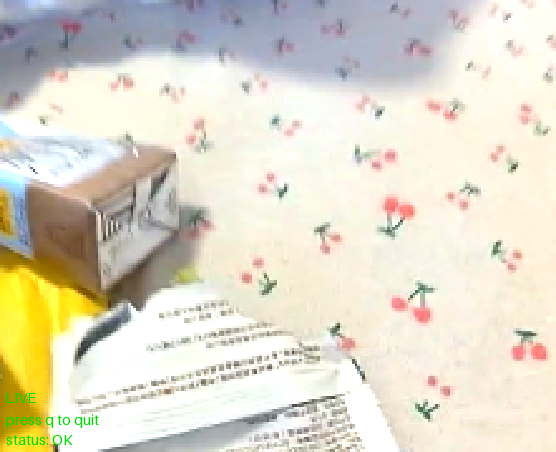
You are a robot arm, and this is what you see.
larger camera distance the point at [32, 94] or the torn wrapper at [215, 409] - the point at [32, 94]
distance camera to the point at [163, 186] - 18.1 centimeters
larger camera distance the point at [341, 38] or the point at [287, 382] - the point at [341, 38]
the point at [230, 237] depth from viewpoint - 19.6 centimeters
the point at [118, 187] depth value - 15.9 centimeters
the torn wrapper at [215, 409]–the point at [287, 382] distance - 2.3 centimeters
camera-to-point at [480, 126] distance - 21.9 centimeters
